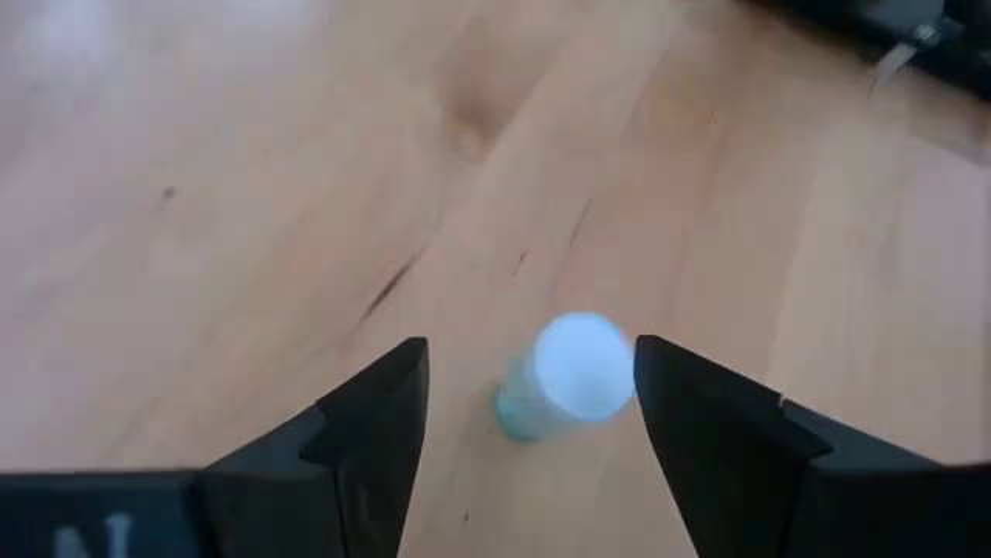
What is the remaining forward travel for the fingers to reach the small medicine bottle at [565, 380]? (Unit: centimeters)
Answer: 0.9 centimeters.
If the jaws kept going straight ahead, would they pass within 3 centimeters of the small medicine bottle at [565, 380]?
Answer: Yes.
